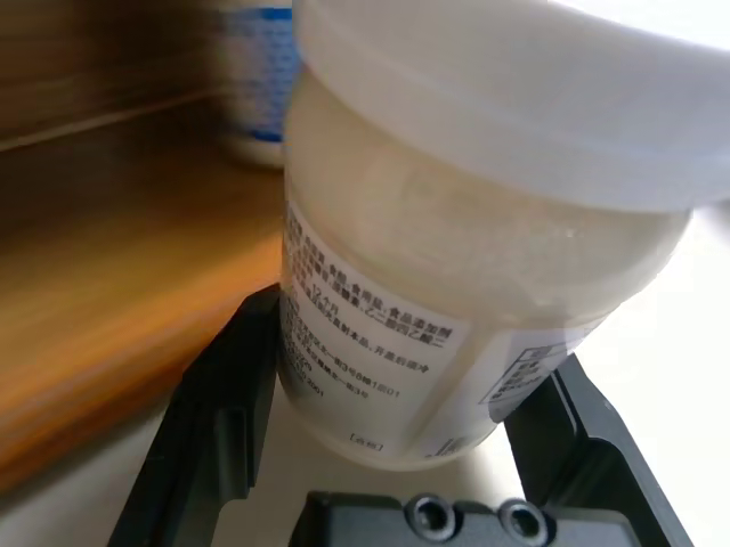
(1) Please report the distance between the lens and the point at (x=410, y=50).
Solution: 4.7cm
(2) In this picture, how far from the camera is the point at (x=554, y=344)?
Solution: 6.1cm
(3) The point at (x=609, y=414) — depth?
Solution: 7.3cm
(4) Can you tell if the point at (x=314, y=251) is more than 3cm away from the camera?
Solution: yes
(5) The point at (x=337, y=261) is how far from the camera?
Solution: 5.8cm
(6) At what distance from the camera does the point at (x=684, y=219) appear?
Solution: 5.7cm
